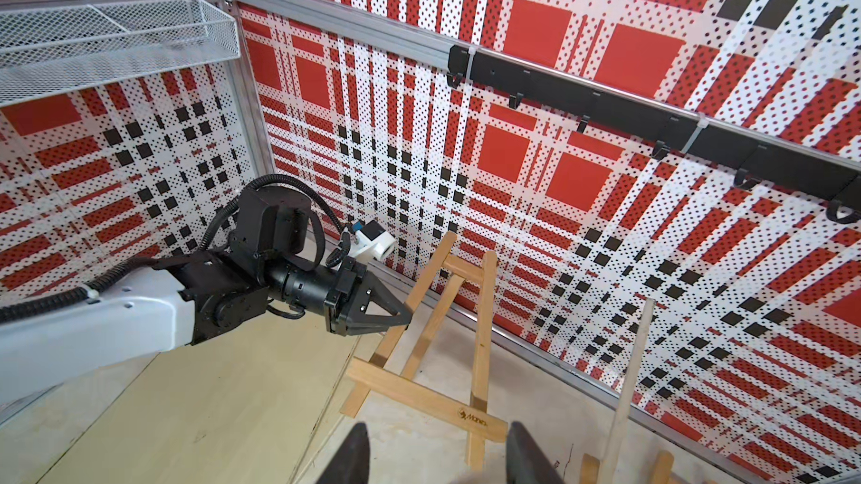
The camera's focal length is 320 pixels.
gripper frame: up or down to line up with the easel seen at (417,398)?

down

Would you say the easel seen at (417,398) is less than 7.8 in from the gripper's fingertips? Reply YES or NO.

NO

